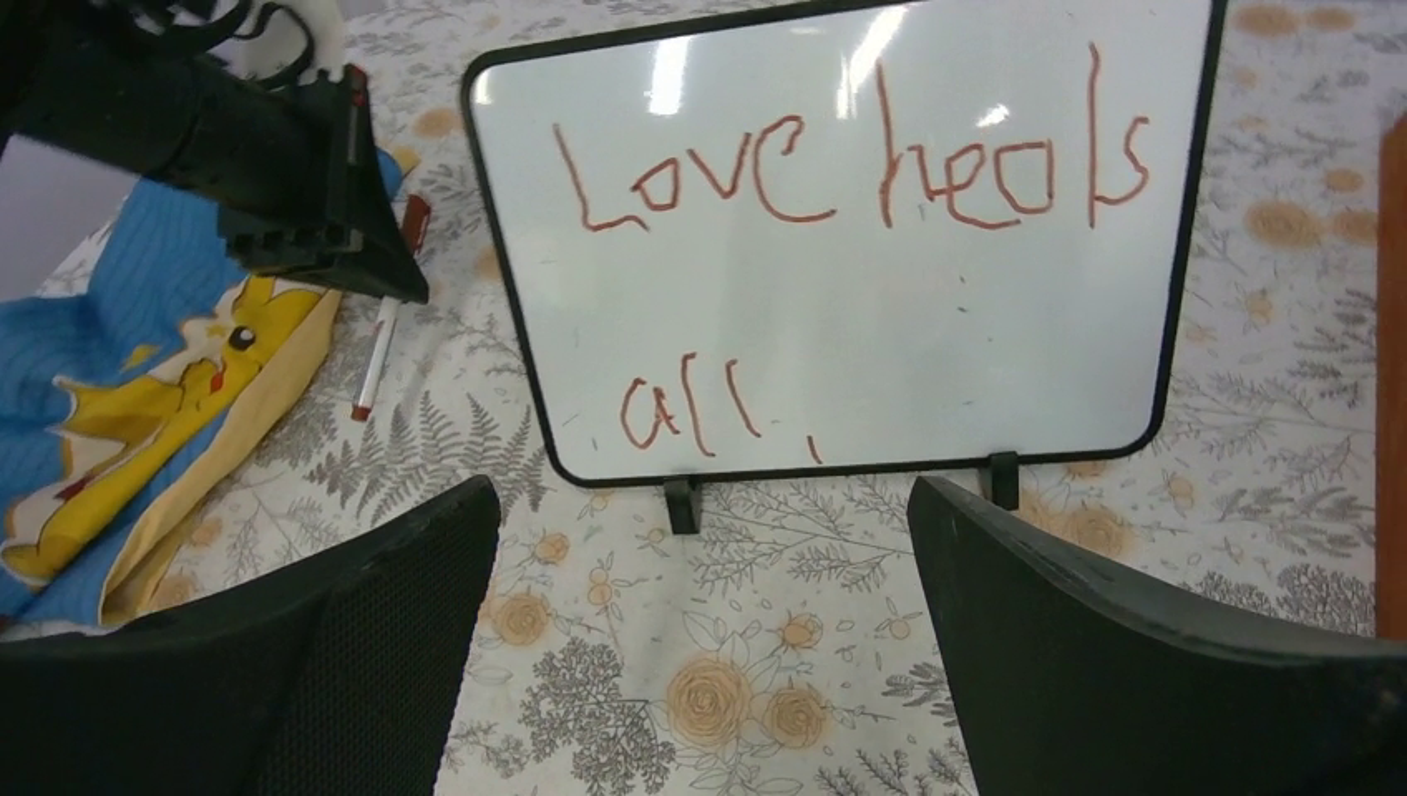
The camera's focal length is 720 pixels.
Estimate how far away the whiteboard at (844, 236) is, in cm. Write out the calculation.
Real span ~ 29.5 cm
Edge pixels: (502, 255), (1189, 218)
Span in the image = sqrt((1189 - 502)**2 + (255 - 218)**2) = 688 px
Depth = focal length * real span / span in the image = 720 * 29.5 / 688 = 30.9 cm
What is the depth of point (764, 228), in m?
0.312
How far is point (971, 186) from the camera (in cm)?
29.4
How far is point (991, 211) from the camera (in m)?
0.298
